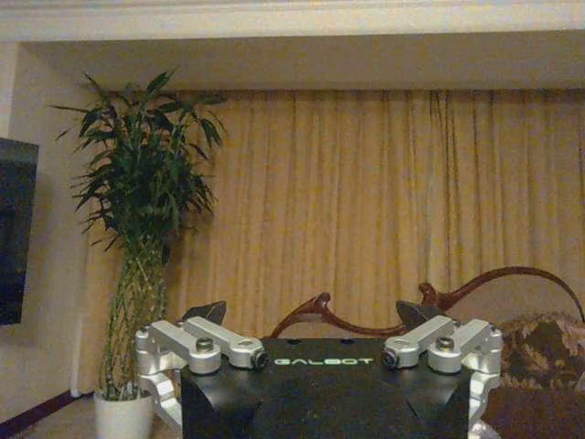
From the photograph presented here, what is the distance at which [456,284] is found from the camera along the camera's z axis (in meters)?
2.42

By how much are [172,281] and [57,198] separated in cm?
94.0

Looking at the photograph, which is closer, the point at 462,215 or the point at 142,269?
the point at 142,269

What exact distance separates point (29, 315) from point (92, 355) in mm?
575

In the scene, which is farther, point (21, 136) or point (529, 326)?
point (21, 136)

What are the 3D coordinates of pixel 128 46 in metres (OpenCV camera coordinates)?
(-0.956, -1.026, 2.067)

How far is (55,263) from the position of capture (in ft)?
7.86

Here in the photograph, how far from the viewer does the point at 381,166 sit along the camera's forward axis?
2.59 m

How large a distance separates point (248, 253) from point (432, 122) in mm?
1645

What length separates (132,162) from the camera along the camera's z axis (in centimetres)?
189.8

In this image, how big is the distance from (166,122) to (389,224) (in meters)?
1.61

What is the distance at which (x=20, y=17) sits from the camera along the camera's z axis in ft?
6.75

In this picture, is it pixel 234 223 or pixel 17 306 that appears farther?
pixel 234 223

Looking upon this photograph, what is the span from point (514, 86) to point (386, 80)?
2.915 ft

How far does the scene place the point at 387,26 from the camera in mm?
1854

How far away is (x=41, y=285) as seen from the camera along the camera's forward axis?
229.0 cm

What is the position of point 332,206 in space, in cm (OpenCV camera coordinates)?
(27.6, -12.3, 258.5)

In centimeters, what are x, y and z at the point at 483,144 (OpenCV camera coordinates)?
(135.5, -56.8, 255.9)

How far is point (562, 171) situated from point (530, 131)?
1.162ft

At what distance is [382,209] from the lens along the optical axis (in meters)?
2.55

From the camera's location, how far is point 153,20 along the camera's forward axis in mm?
1988
